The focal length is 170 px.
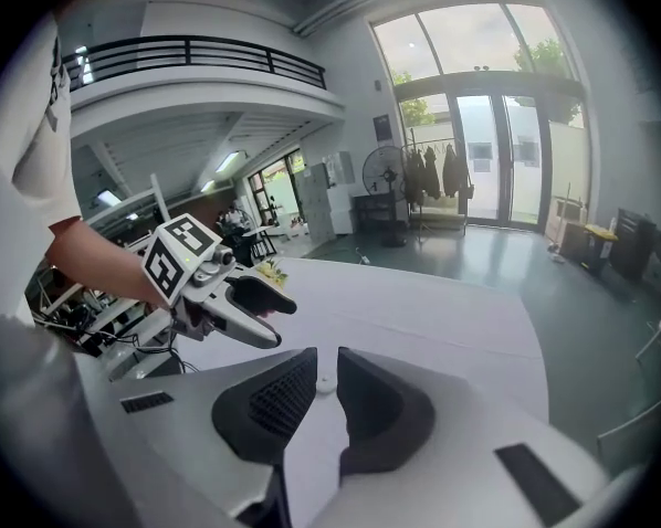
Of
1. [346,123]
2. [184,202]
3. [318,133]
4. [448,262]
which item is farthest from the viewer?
[184,202]

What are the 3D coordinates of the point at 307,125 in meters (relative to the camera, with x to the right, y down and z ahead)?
(-0.522, -3.323, 3.283)

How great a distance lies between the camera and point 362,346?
1.148ft

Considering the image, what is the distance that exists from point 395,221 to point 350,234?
1179mm

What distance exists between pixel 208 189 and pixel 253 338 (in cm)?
635.4

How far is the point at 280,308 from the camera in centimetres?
24.1

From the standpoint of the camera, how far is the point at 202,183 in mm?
4204

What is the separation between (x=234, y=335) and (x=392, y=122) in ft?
12.401

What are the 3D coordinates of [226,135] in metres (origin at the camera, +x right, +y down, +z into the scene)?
(-1.833, -2.296, 2.208)

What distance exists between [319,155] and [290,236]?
262.1 cm

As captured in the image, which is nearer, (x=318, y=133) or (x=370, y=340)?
(x=370, y=340)

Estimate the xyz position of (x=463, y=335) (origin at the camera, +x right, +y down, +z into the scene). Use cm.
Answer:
(29.9, 15.8, 29.8)

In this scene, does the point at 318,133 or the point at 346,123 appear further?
the point at 318,133

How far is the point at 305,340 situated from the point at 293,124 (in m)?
4.431

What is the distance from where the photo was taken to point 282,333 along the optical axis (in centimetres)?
43.3

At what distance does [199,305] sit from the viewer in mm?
154

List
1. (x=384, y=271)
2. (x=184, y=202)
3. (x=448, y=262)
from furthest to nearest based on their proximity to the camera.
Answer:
(x=184, y=202) → (x=448, y=262) → (x=384, y=271)

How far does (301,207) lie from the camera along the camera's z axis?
4.991m

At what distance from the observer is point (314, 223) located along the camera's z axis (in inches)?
165.74

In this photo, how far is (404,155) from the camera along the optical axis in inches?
104.31

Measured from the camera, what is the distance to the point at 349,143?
311.7 centimetres

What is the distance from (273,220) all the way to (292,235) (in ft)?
2.991

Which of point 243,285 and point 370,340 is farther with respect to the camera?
point 370,340
